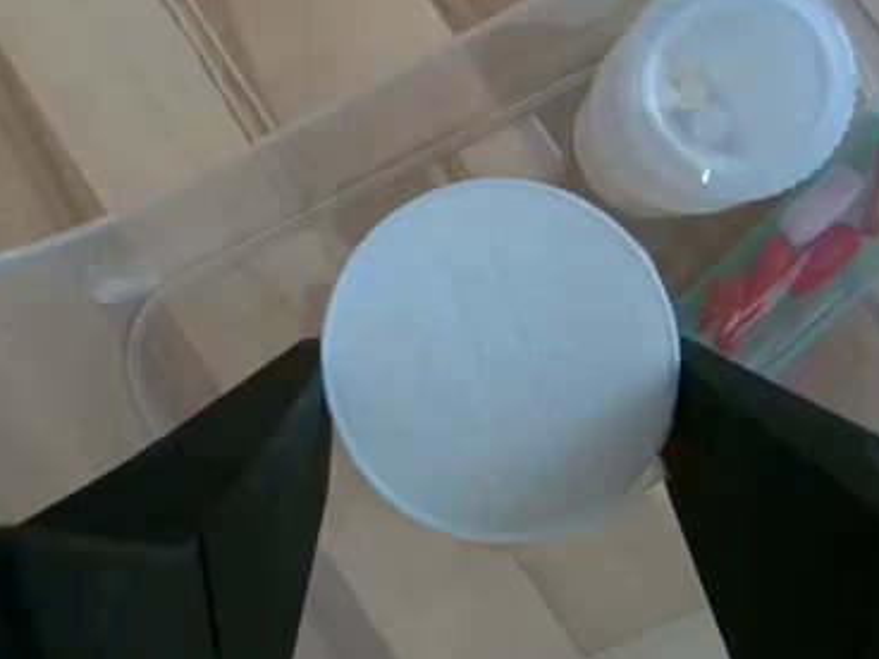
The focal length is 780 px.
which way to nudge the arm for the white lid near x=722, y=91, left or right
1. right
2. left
1.
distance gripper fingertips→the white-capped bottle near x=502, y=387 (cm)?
1.6 cm
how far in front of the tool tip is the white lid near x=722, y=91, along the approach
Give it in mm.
5 mm
